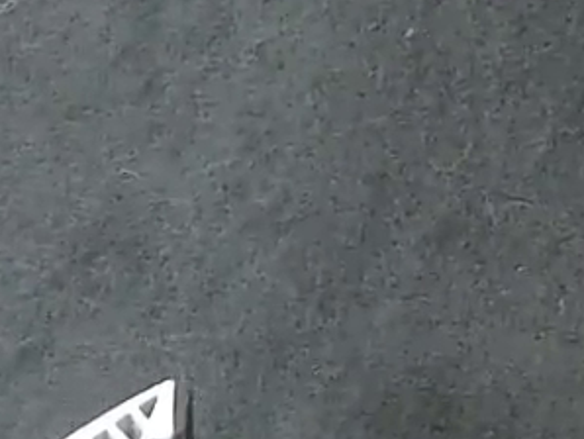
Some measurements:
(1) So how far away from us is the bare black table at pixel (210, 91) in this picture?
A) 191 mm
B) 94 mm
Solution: A
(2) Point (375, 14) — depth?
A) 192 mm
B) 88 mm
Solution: A
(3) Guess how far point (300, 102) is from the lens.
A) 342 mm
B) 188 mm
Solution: B
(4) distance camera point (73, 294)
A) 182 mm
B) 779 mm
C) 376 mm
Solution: A
